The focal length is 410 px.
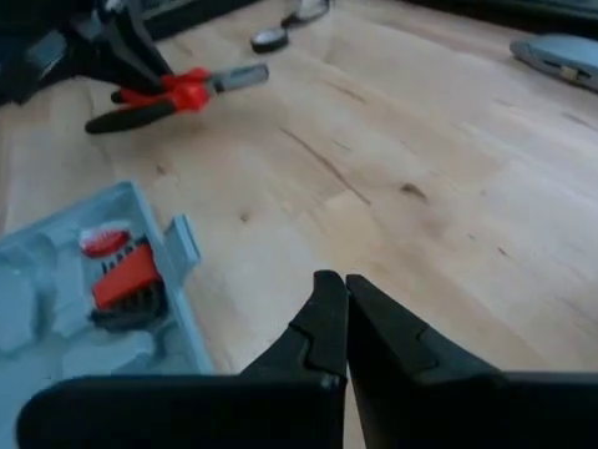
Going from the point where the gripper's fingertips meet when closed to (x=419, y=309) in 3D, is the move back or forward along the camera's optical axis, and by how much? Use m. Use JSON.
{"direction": "forward", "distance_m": 0.071}

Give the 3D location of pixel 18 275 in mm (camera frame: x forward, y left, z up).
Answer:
(252, 172, -31)

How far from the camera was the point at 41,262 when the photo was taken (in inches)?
10.23

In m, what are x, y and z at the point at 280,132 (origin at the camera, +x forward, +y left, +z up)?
(0.315, 0.014, 0.071)

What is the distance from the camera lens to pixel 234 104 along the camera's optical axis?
1.212 feet

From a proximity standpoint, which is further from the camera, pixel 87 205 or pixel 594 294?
pixel 87 205

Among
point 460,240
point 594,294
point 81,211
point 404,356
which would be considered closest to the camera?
point 404,356

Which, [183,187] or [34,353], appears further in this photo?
[183,187]

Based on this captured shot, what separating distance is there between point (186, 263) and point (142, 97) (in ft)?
0.724

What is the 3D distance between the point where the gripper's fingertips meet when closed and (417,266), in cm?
9.8

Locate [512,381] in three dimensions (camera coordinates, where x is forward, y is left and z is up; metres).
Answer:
(0.036, -0.019, -0.014)

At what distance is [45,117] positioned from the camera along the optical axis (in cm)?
45.5

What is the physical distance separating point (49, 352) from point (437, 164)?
235 millimetres

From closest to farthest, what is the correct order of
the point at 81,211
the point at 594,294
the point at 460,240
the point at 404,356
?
the point at 404,356, the point at 594,294, the point at 460,240, the point at 81,211

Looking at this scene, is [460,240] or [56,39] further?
[56,39]

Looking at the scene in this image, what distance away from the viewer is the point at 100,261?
23.2 cm

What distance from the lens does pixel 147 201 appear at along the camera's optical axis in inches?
11.47

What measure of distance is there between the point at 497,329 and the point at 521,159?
116mm

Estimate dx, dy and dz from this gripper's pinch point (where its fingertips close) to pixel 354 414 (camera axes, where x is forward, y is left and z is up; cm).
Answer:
(4.4, -0.7, -5.4)

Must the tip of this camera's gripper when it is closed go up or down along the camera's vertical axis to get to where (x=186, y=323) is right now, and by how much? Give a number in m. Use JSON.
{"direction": "down", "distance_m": 0.026}

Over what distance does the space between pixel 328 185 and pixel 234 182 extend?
6.8 cm

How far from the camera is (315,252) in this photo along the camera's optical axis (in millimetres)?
219

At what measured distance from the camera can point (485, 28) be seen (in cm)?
36.6

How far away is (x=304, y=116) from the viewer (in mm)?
324

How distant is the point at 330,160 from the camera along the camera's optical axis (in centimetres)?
27.4

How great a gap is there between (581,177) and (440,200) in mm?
74

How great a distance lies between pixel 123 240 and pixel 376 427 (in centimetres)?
20.4
